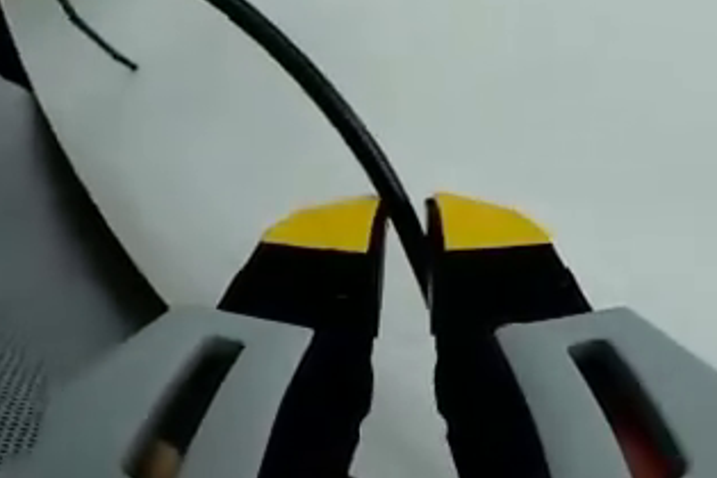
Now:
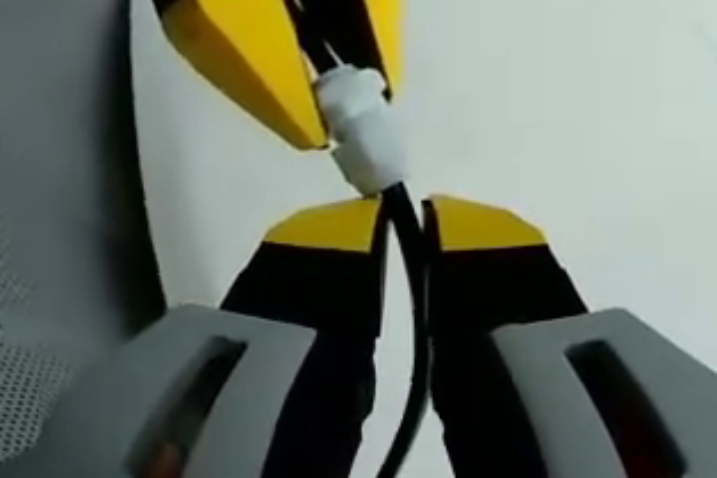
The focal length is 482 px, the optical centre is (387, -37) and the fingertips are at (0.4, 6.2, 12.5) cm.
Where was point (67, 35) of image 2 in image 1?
[3, 158]
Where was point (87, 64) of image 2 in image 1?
[28, 168]
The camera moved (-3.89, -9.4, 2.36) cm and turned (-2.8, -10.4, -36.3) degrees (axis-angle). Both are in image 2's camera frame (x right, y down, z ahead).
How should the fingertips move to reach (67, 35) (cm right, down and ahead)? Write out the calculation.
In image 1: (3, 158)
Lens distortion: too large to triangulate
Depth by eye: about 27.1 cm
Right of the camera: about -21.7 cm
Down from the camera: about 4.8 cm
From the fingertips = (right, down, depth) - fingertips = (-21.7, 4.8, 27.1) - (0.4, 6.2, 12.5) = (-22.1, -1.4, 14.6) cm
Between the fingers? no
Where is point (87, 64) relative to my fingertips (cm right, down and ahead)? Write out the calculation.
In image 1: (28, 168)
Lens distortion: too large to triangulate
Depth by eye: about 27.8 cm
Right of the camera: about -20.5 cm
Down from the camera: about 6.9 cm
From the fingertips = (right, down, depth) - fingertips = (-20.5, 6.9, 27.8) - (0.4, 6.2, 12.5) = (-20.9, 0.7, 15.3) cm
Between the fingers? no
